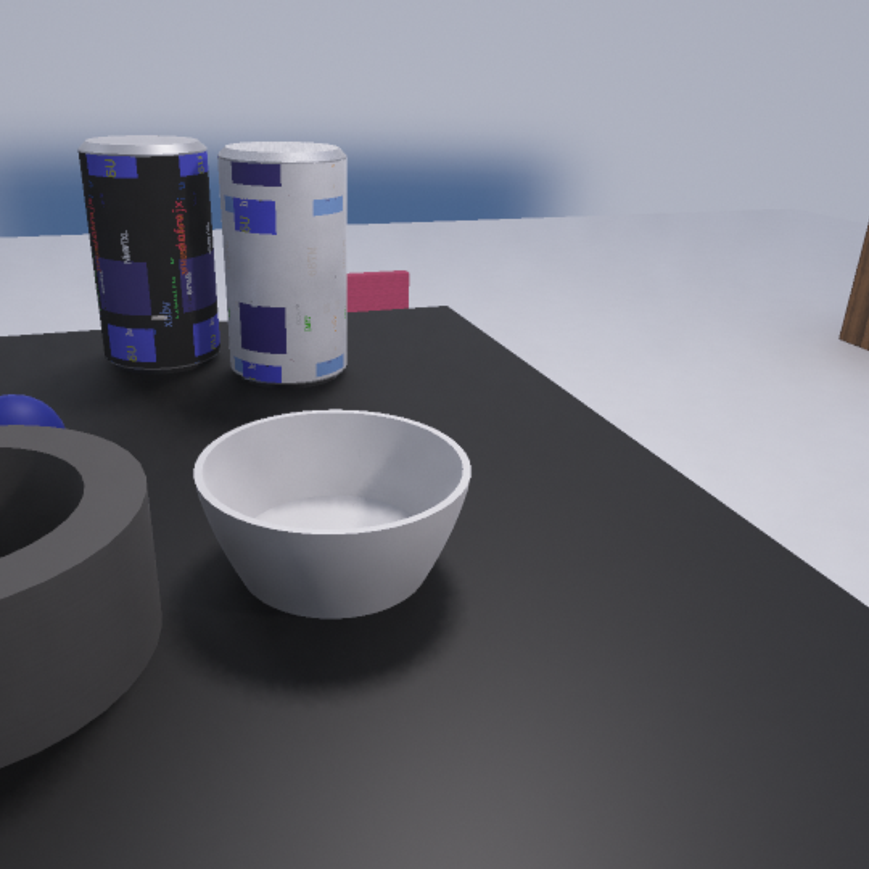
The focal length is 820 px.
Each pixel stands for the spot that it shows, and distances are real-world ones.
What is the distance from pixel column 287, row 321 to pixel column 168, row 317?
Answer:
7.1cm
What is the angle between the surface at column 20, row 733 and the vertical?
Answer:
0°
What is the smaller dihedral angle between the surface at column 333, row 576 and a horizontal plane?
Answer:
72°
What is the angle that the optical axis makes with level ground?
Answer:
24°
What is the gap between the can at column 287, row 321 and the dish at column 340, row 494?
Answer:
12.1cm
